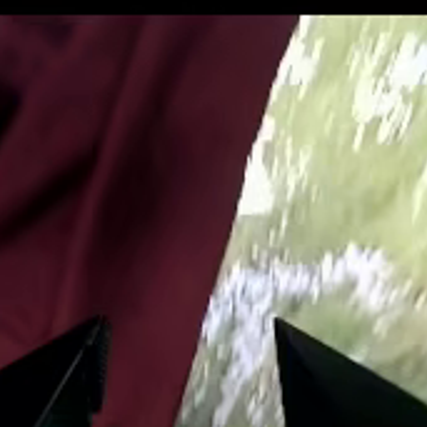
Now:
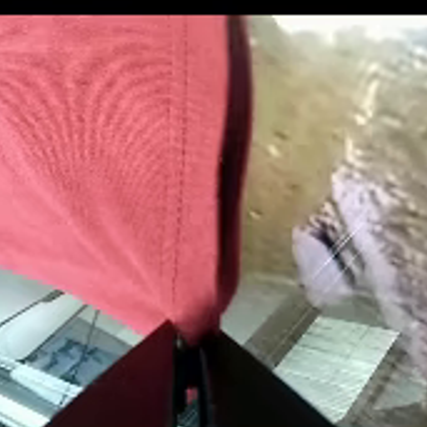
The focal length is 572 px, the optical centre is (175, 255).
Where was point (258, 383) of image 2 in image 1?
on the gripper
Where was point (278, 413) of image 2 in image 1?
on the gripper
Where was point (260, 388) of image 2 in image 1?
on the gripper
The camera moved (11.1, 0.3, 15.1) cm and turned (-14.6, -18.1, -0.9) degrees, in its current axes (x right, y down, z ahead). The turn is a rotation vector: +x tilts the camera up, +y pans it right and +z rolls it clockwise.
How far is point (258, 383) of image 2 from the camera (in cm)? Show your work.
Same point in image 1: it moves with the camera, so can't triangulate
Depth ≈ 14.6 cm
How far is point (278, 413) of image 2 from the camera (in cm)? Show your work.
Same point in image 1: it moves with the camera, so can't triangulate
Depth ≈ 13.2 cm
